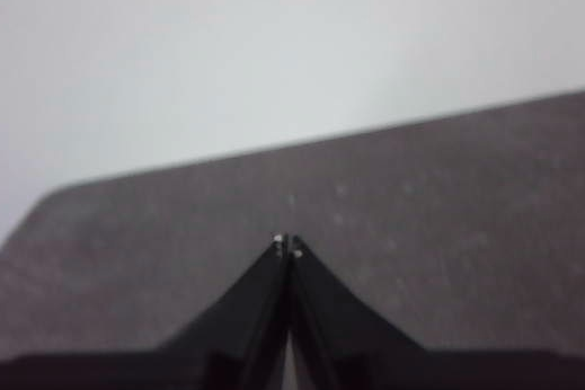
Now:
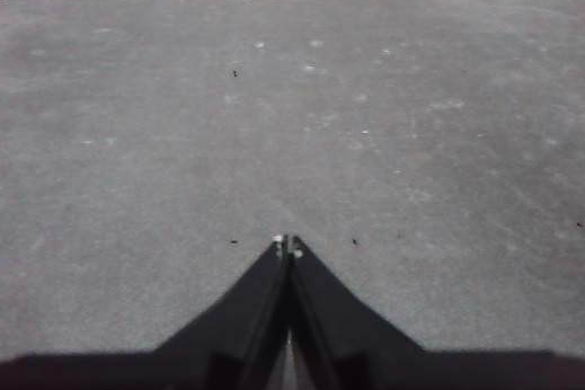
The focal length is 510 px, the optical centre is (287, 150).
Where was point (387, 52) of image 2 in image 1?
[408, 190]
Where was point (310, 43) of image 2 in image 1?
[336, 191]
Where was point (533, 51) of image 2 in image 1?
[547, 168]
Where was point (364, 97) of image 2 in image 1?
[393, 246]
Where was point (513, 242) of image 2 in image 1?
out of view
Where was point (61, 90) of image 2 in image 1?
[122, 281]
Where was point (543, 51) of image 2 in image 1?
[556, 166]
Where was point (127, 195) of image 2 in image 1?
out of view
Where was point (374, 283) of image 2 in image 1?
out of view
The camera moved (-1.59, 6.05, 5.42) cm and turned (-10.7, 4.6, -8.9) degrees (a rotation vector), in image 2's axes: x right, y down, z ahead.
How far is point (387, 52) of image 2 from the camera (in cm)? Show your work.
Same point in image 1: (408, 190)
Lens distortion: small
With the camera's turn undone = (408, 190) rotated by (10.7, -4.6, 8.9) degrees = (365, 110)
Disparity in y = 110 − 52 = 58 px
Pixels from centre = 110 − 150 = -40 px
Depth = (focal length × move down − pixels from centre × move ahead) / disparity = (510 × 6.05 − (-40) × 5.42) / 58 = (3085.5 − (-216.8)) / 58 = 3302.3 / 58 = 56.9 cm
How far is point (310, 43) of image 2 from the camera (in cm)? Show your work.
Same point in image 1: (336, 191)
Lens distortion: small
With the camera's turn undone = (336, 191) rotated by (10.7, -4.6, 8.9) degrees = (295, 100)
Disparity in y = 100 − 43 = 57 px
Pixels from centre = 100 − 150 = -50 px
Depth = (focal length × move down − pixels from centre × move ahead) / disparity = (510 × 6.05 − (-50) × 5.42) / 57 = (3085.5 − (-271)) / 57 = 3356.5 / 57 = 58.9 cm
